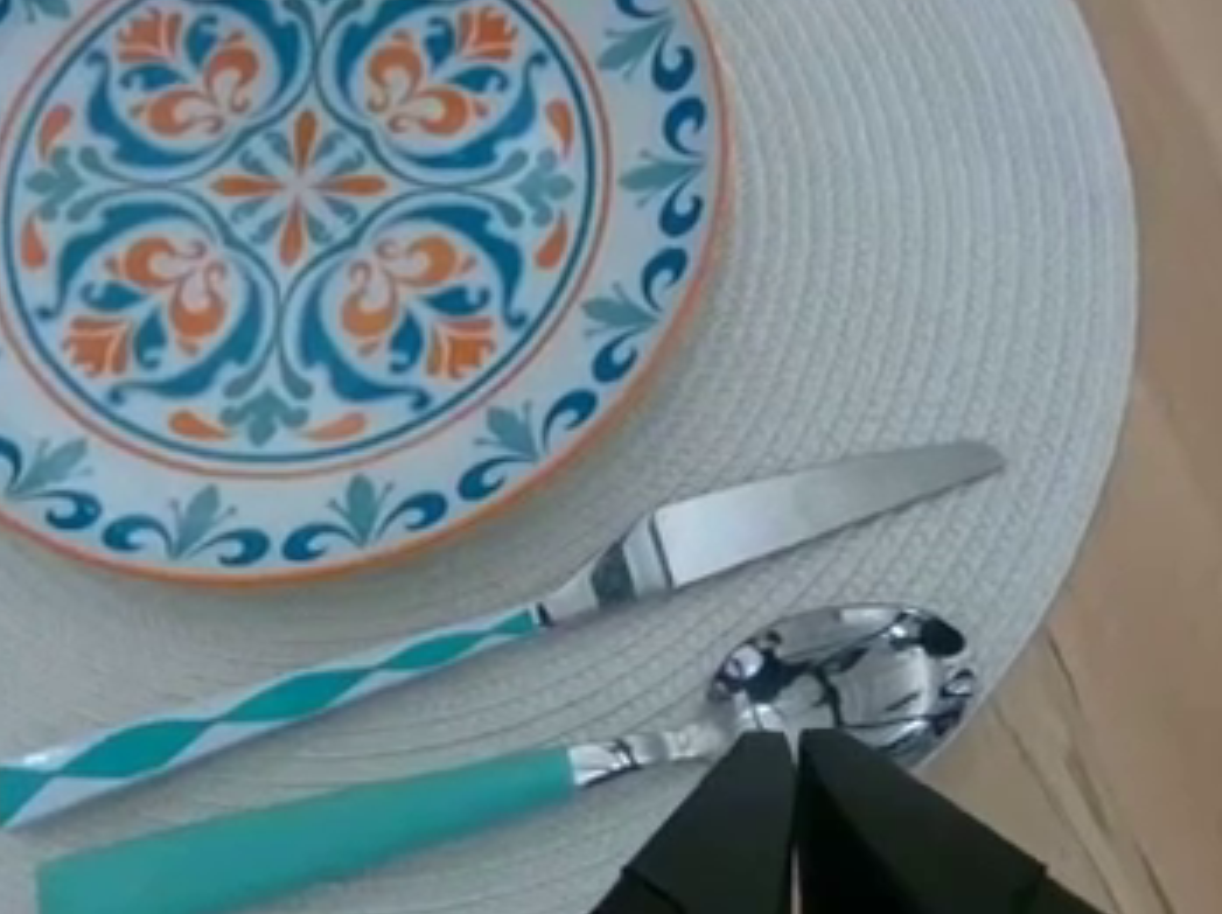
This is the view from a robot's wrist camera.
**If I'm looking through this camera, how far away is the teal handle near (155,884)?**
22.3 centimetres

**How broad is the teal handle near (155,884)?**
1.7 centimetres

**How long is the teal handle near (155,884) at its longest point?**
10.8 centimetres

**Is the blue-and-orange patterned plate or the spoon the nearer one?**
The spoon

